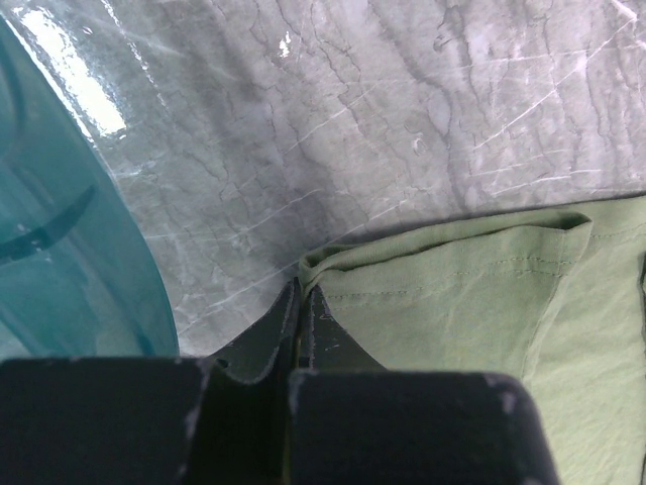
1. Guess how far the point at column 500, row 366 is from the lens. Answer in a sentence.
Seen from the camera, the point at column 500, row 366 lies at a depth of 209 mm.
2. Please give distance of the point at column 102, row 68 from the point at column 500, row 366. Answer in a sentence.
Taking depth into account, the point at column 102, row 68 and the point at column 500, row 366 are 219 mm apart.
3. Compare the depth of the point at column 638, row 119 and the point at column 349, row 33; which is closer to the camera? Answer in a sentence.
Out of the point at column 638, row 119 and the point at column 349, row 33, closest to the camera is the point at column 349, row 33.
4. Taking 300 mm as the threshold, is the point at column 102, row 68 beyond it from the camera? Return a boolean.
False
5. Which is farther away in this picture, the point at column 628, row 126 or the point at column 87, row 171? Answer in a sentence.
Depth comparison of the point at column 628, row 126 and the point at column 87, row 171: the farther is the point at column 628, row 126.
